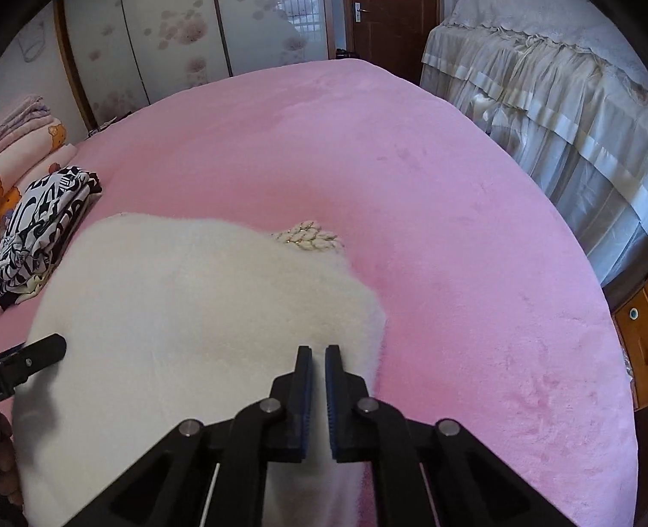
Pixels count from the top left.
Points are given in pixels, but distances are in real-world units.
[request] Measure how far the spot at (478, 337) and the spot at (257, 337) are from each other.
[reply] 137 mm
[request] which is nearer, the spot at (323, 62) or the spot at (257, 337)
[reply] The spot at (257, 337)
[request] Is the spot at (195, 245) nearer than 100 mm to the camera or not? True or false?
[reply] False
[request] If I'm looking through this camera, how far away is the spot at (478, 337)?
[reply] 146 mm
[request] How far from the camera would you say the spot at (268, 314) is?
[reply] 130 mm
